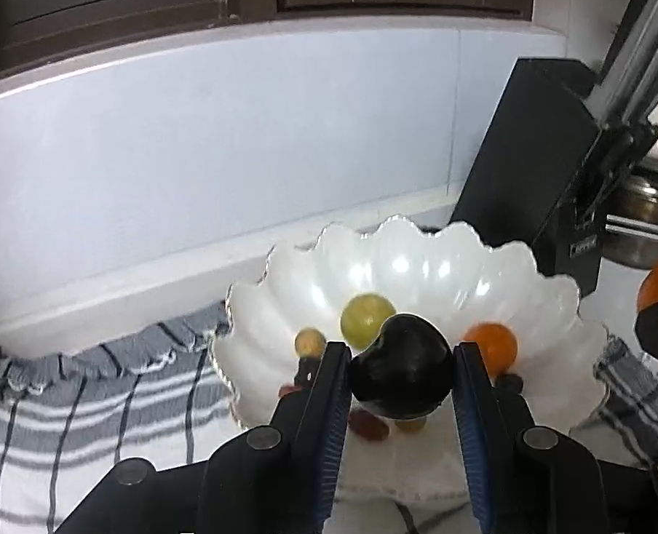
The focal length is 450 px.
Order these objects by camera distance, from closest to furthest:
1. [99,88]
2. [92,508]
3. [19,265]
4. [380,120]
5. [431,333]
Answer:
1. [92,508]
2. [431,333]
3. [99,88]
4. [19,265]
5. [380,120]

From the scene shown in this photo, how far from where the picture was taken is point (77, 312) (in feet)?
1.25

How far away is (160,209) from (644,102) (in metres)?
0.43

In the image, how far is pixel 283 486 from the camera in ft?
0.24

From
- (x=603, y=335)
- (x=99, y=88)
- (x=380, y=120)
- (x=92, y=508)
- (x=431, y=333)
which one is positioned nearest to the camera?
(x=92, y=508)

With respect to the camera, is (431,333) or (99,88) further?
(99,88)

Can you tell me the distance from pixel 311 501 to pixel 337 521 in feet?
0.74

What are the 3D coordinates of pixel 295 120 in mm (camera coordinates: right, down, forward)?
(-33, -133, 396)

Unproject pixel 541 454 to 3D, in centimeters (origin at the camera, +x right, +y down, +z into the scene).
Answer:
(3.6, 3.3, 6.7)

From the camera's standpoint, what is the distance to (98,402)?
0.34 m

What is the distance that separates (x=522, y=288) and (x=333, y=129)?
23.1cm

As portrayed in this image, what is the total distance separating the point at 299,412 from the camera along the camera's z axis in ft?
0.30

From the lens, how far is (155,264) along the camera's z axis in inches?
16.13

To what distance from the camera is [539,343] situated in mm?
330

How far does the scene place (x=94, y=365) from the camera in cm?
36.4

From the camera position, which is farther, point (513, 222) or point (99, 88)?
point (513, 222)

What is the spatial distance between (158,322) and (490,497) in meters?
0.39

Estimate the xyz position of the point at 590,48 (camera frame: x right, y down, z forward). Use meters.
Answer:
(0.344, -0.296, 0.475)

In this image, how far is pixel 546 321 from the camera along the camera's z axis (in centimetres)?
33.5

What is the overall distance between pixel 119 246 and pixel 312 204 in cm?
19.8

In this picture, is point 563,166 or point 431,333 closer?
point 431,333

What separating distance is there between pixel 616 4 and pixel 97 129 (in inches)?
25.35

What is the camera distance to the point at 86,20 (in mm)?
374
